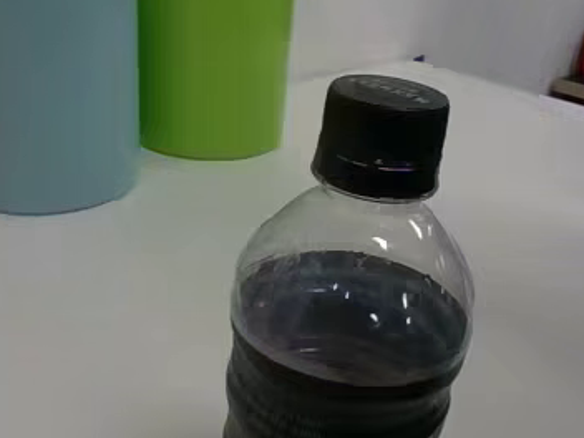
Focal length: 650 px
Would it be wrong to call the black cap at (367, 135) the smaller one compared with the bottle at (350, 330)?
No.
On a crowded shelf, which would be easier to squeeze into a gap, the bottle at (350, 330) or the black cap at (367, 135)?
The black cap.
